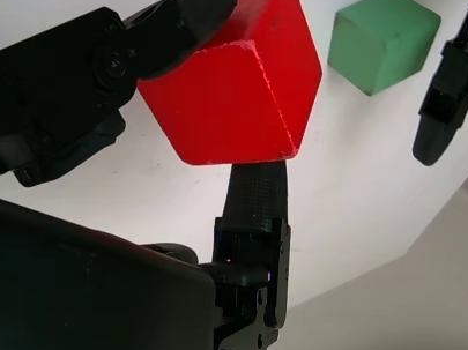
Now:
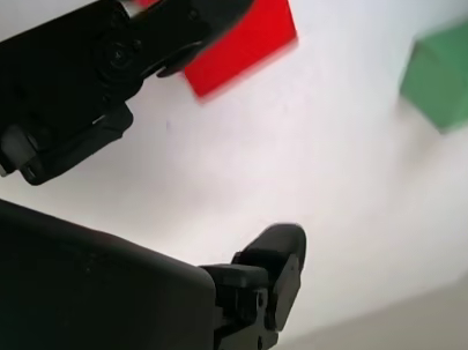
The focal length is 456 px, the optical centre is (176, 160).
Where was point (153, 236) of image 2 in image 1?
[107, 223]
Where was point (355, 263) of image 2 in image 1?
[308, 241]
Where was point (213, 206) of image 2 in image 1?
[164, 188]
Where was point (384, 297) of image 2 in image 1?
[339, 273]
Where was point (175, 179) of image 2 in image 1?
[123, 162]
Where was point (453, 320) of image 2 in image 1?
[405, 291]
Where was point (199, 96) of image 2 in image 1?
hidden
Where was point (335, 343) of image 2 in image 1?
[299, 327]
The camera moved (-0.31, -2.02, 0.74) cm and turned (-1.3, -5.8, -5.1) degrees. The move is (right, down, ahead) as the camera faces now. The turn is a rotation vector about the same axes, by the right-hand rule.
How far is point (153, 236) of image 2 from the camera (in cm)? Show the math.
Same point in image 1: (107, 223)
Lens distortion: small
Corrected for the turn = (107, 223) rotated by (1.3, 5.8, 5.1) degrees = (149, 208)
Parallax in y = 208 - 236 = -28 px
Pixels from centre = 208 - 160 = 48 px
Depth = (focal length * move down - pixels from centre * move ahead) / parallax = (456 * (-2.02) - 48 * 0.74) / (-28) = (-921.12 - 35.52) / (-28) = -956.64 / (-28) = 34.2 cm
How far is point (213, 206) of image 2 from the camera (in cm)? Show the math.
Same point in image 1: (164, 188)
Lens distortion: small
Corrected for the turn = (164, 188) rotated by (1.3, 5.8, 5.1) degrees = (208, 179)
Parallax in y = 179 - 206 = -27 px
Pixels from centre = 179 - 160 = 19 px
Depth = (focal length * move down - pixels from centre * move ahead) / parallax = (456 * (-2.02) - 19 * 0.74) / (-27) = (-921.12 - 14.06) / (-27) = -935.18 / (-27) = 34.6 cm
